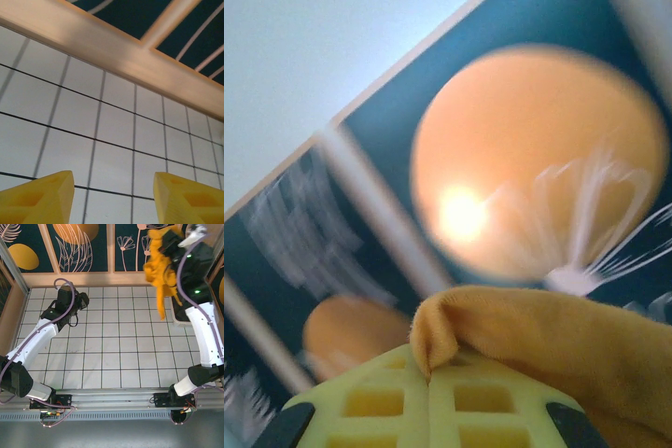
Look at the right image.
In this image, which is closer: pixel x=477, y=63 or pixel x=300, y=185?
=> Checking pixel x=477, y=63 against pixel x=300, y=185, the one with less depth is pixel x=477, y=63.
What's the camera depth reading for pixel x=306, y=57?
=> The camera sees pixel x=306, y=57 at a depth of 16.7 inches.
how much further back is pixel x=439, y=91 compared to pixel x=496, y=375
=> The depth of pixel x=439, y=91 exceeds that of pixel x=496, y=375 by 13.0 inches.
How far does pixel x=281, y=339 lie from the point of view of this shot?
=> The picture puts pixel x=281, y=339 at a depth of 24.1 inches.
